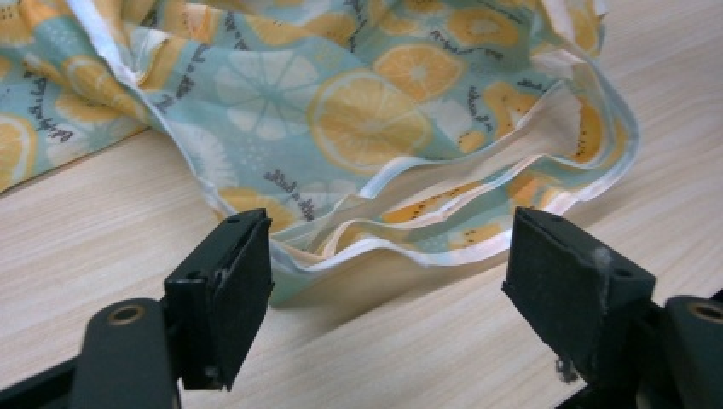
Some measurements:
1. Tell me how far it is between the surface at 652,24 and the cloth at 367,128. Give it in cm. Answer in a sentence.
From the surface at 652,24 to the cloth at 367,128 it is 26.2cm.
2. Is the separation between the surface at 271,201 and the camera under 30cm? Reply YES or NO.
YES
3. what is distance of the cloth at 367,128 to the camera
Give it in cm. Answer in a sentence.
Along the camera's viewing axis, the cloth at 367,128 is 12.7cm out.
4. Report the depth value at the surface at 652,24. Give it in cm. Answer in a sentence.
From the lens, the surface at 652,24 is about 25.9cm away.
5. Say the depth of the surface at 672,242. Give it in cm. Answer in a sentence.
The camera is separated from the surface at 672,242 by 16.3cm.
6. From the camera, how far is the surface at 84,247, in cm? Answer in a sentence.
The estimated depth of the surface at 84,247 from the camera is 14.9cm.
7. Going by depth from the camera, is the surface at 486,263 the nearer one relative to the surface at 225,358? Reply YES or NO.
NO
